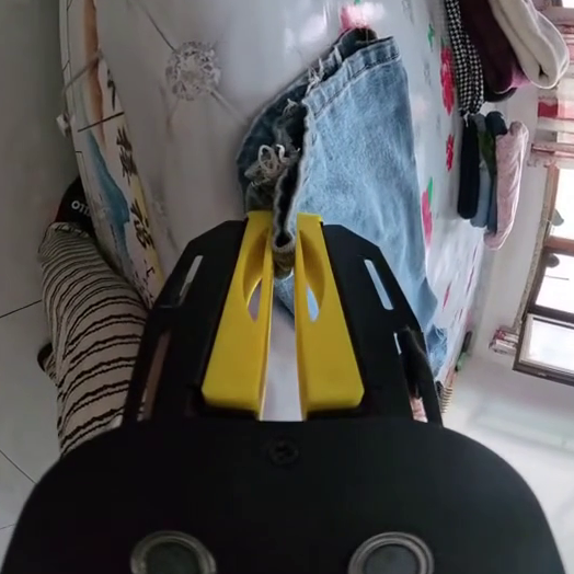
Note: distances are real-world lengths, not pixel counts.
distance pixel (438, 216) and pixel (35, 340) 109.1 centimeters.
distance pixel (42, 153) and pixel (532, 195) 231.3 centimeters.
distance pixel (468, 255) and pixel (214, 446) 128.9 centimeters.
